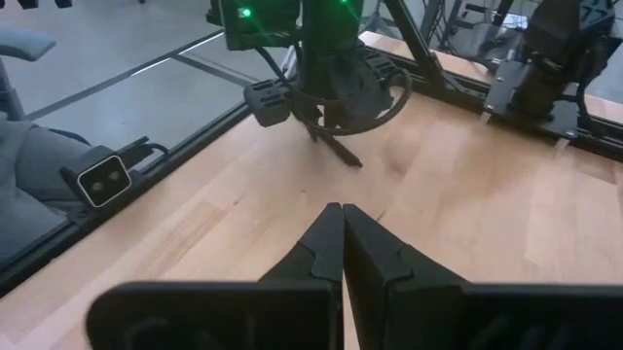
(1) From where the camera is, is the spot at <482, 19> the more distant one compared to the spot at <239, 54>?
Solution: Yep
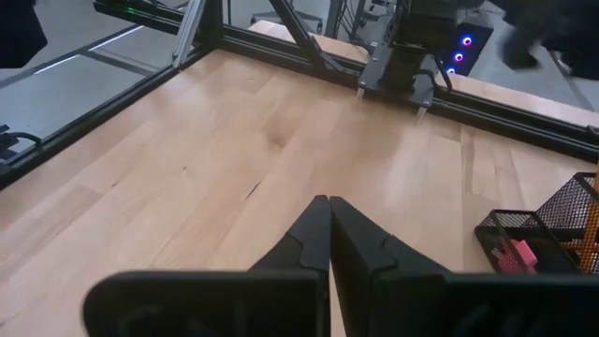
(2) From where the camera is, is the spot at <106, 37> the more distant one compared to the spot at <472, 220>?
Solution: Yep
